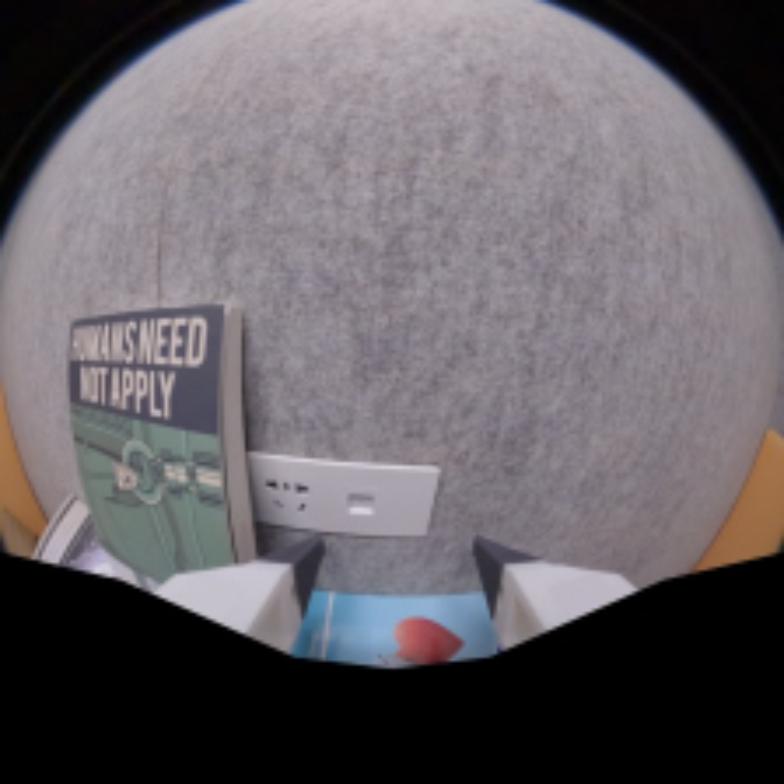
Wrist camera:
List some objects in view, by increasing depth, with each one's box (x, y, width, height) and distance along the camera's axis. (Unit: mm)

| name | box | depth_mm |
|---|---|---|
| white power outlet | [248, 452, 193, 84] | 151 |
| blue book | [290, 592, 207, 76] | 161 |

